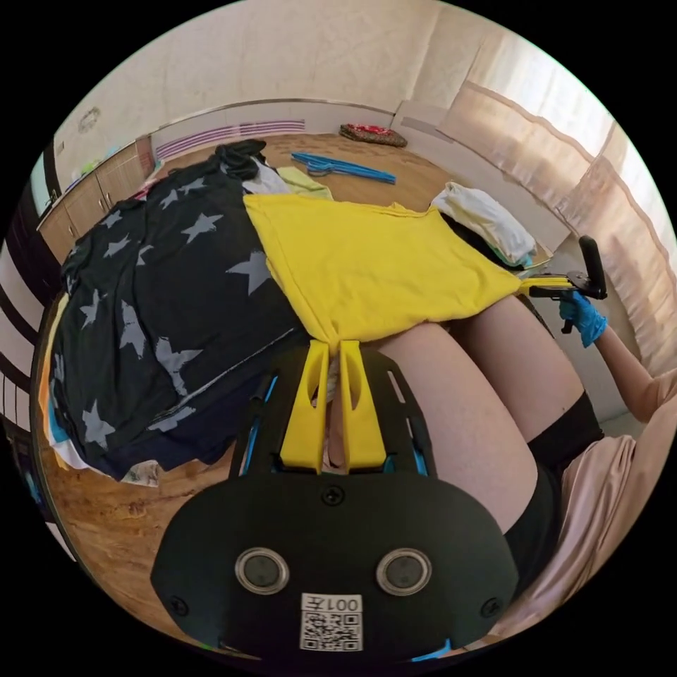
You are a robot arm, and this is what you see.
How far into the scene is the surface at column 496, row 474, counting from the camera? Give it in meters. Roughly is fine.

0.13 m

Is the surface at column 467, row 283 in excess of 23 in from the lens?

no

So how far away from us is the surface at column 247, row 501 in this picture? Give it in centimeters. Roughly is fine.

4 cm

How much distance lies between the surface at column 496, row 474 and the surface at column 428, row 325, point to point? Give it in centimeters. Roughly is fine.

18 cm

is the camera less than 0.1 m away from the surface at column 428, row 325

no

